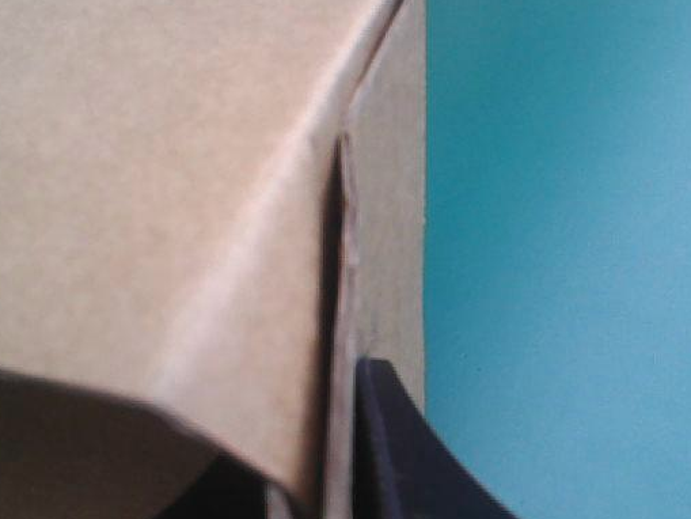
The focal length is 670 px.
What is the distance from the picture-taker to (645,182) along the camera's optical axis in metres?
0.288

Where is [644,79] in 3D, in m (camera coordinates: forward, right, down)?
(0.315, 0.138, -0.084)

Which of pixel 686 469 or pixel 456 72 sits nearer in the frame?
pixel 686 469

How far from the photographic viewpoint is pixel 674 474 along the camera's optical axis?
22.8 centimetres

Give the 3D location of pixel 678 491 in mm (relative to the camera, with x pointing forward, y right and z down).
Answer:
(225, 107, 75)

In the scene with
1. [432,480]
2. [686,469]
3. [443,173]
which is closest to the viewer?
[432,480]

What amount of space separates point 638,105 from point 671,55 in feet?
0.115

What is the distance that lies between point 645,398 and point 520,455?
0.163ft

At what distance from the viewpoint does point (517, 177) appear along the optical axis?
0.296 meters

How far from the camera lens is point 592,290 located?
266mm

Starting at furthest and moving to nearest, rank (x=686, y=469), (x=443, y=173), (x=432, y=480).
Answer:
(x=443, y=173) → (x=686, y=469) → (x=432, y=480)

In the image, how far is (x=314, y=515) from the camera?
3.31 inches

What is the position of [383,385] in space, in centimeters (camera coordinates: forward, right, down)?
(10.8, 0.6, 2.0)

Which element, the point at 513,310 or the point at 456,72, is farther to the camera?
the point at 456,72

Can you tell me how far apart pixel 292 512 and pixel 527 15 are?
330 mm

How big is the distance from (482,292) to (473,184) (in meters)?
0.055

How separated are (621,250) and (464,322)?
0.233 ft

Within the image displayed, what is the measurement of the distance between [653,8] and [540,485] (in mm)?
244

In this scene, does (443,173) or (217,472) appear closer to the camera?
(217,472)

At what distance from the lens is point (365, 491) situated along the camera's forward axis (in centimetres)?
9.5

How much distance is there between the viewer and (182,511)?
0.074 m

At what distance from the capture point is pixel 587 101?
31.3cm

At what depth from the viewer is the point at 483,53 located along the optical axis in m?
0.341
